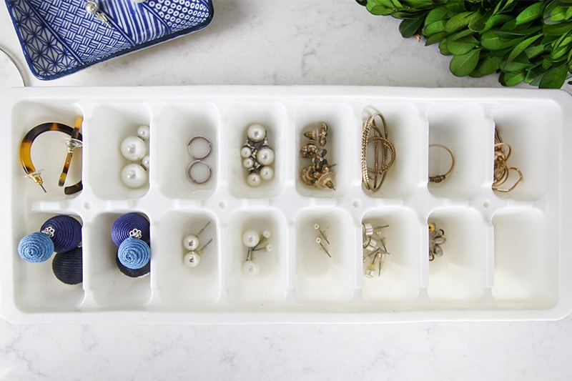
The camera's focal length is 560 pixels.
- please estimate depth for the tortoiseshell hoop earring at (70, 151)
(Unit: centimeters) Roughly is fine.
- 28cm
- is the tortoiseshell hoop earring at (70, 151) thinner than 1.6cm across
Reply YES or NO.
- NO
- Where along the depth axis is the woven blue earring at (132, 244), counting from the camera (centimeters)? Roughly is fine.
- 27cm
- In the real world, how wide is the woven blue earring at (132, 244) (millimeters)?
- 16mm
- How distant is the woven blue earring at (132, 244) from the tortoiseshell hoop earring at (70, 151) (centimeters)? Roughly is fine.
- 6cm
